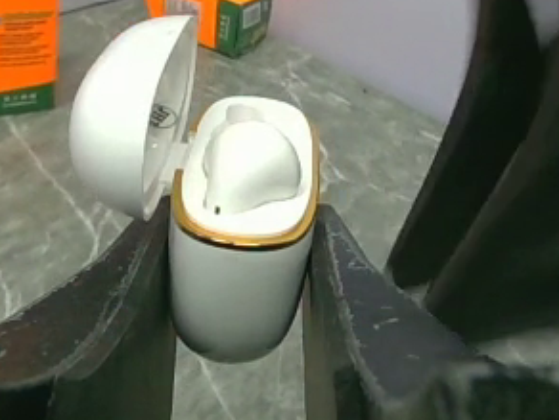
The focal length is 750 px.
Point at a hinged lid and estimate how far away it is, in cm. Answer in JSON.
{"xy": [134, 116], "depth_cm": 10.7}
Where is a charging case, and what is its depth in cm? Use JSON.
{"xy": [238, 269], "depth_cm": 11.0}
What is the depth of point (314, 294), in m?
0.107
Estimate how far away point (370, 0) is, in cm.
88.1
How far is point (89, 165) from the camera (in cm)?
11.0
